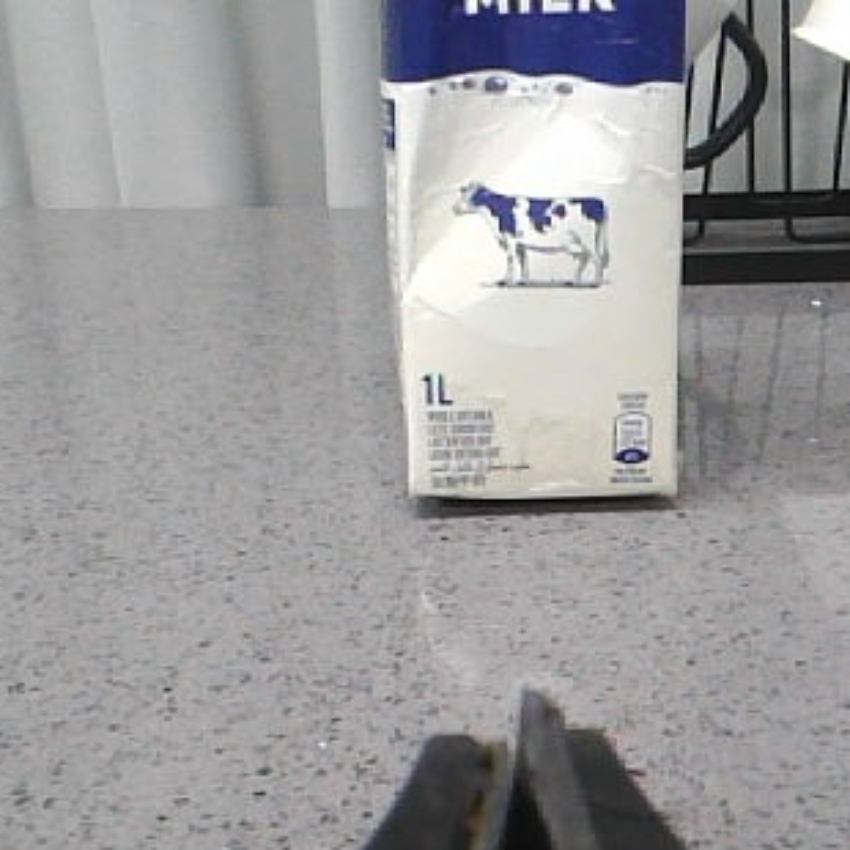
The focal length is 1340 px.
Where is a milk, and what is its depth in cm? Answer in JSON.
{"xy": [536, 28], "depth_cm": 32.2}
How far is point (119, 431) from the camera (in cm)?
43.9
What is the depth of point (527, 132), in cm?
33.0
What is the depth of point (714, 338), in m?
0.52
